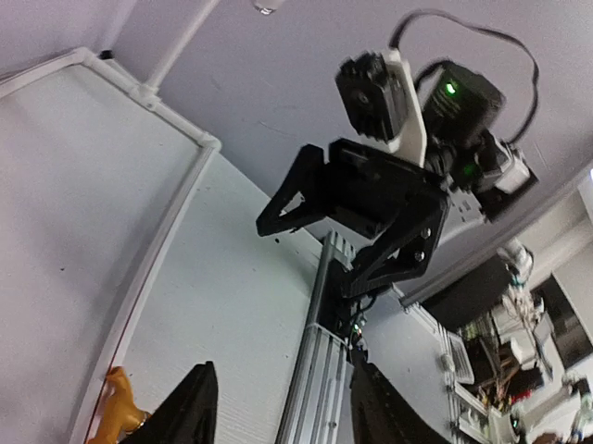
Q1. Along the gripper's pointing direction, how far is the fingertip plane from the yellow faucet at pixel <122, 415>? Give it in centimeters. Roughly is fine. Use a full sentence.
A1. Depth-wise, along the approach, the yellow faucet at pixel <122, 415> lies in front of the fingers by 6 cm.

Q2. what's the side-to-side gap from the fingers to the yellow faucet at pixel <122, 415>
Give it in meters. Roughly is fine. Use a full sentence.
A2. The left/right displacement of the yellow faucet at pixel <122, 415> relative to the tool tip is 0.16 m to the left.

